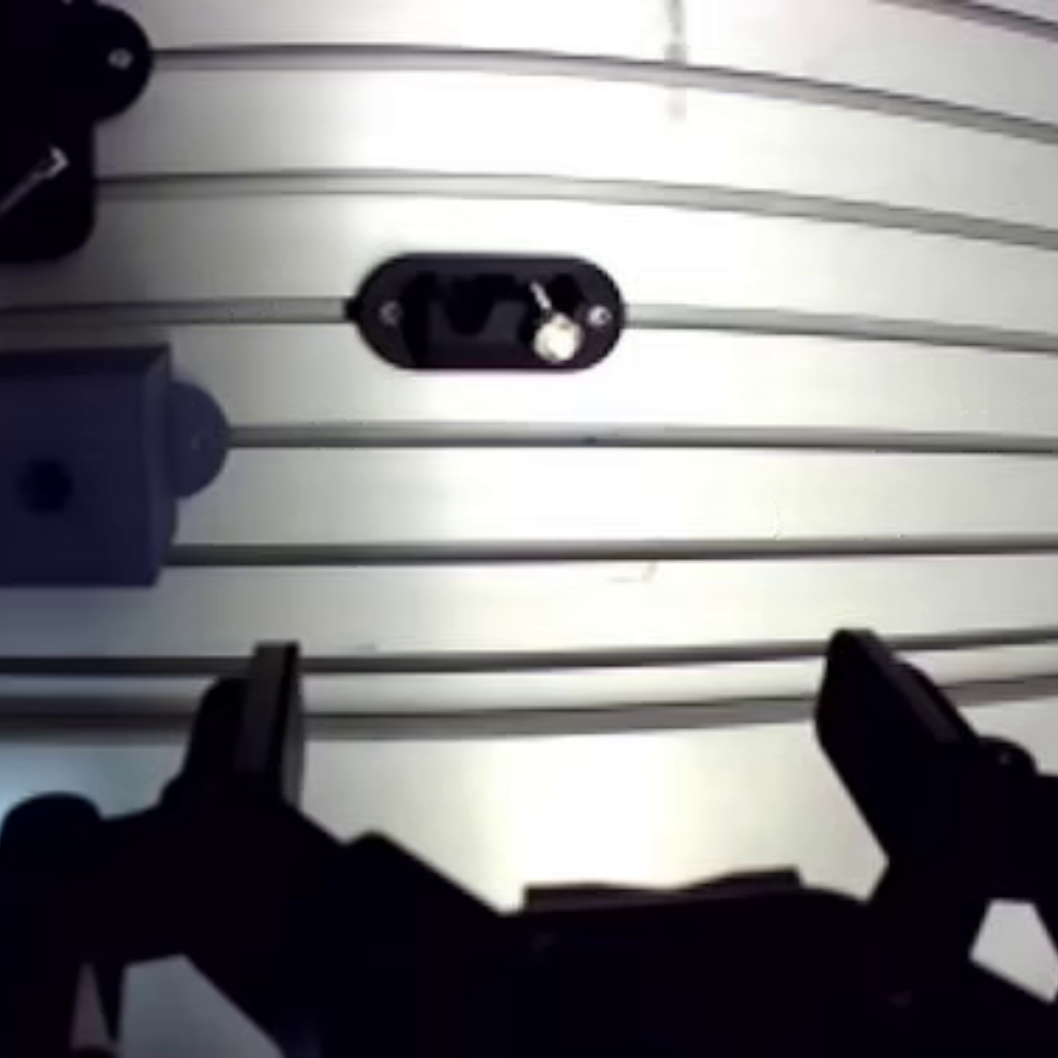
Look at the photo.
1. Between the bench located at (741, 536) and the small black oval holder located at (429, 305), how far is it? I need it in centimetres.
About 17.3 cm
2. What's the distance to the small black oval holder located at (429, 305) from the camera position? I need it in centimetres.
About 40.3 cm
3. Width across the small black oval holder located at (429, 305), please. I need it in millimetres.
About 45 mm
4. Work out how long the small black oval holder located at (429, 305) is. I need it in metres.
About 0.109 m
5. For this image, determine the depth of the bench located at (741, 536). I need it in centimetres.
About 45.6 cm
